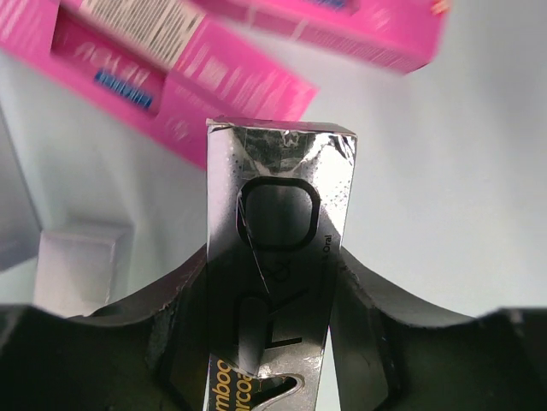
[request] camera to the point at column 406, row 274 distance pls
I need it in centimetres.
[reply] Its depth is about 25.2 cm.
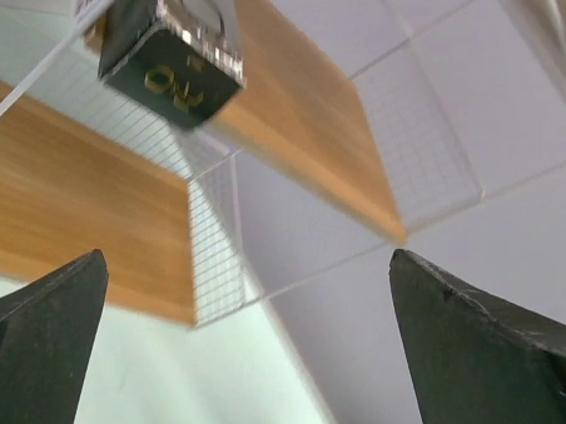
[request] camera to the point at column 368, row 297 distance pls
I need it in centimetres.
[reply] Its depth is about 67.6 cm.
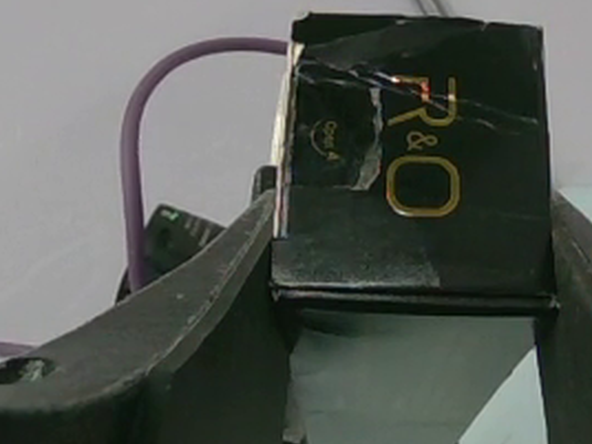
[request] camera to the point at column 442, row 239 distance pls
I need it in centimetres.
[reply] Its depth is about 11.6 cm.
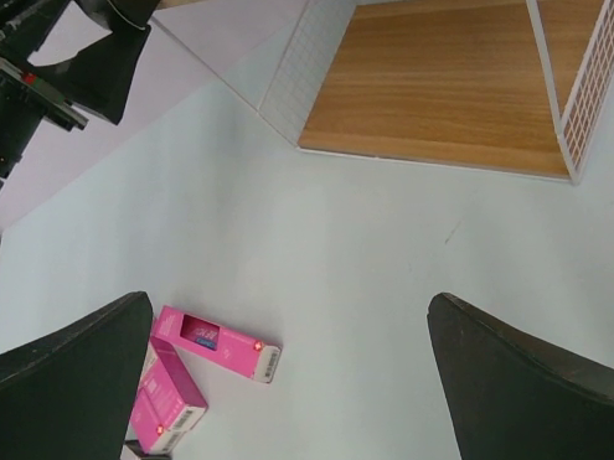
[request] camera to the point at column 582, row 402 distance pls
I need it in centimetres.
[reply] Its depth is about 7.1 cm.
